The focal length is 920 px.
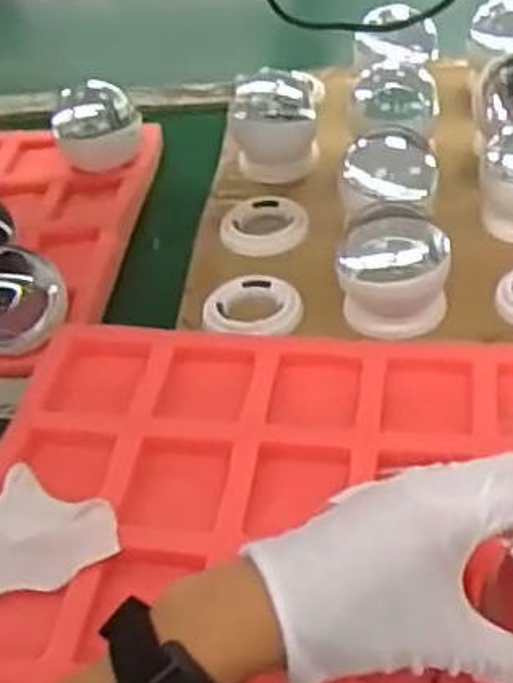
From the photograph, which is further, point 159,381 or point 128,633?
point 159,381

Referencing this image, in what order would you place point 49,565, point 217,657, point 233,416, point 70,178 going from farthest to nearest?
point 70,178 → point 233,416 → point 49,565 → point 217,657

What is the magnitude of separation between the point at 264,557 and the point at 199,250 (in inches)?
15.02

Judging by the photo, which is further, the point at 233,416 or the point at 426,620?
the point at 233,416

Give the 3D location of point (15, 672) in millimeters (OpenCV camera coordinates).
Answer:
(-118, 163, 454)

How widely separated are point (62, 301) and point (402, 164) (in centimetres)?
30.2

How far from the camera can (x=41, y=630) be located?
46.2cm

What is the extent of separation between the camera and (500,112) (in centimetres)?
74.2

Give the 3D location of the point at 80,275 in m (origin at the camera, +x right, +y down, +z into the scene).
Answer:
(-0.128, -0.047, 0.687)

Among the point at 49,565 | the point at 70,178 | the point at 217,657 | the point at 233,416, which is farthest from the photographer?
the point at 70,178

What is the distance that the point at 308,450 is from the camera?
0.529 m

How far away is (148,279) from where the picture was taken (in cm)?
80.6

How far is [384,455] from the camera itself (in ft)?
1.706

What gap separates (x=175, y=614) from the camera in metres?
0.362

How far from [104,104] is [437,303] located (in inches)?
14.34

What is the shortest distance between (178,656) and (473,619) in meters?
0.118

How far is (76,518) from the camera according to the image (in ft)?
1.594

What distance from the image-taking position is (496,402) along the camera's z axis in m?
0.538

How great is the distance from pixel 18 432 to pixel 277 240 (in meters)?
0.287

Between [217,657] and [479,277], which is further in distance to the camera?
[479,277]

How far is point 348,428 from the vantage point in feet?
1.780

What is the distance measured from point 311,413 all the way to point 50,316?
20.3 centimetres

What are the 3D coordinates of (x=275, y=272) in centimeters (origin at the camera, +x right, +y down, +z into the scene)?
(1.6, -5.4, 73.5)
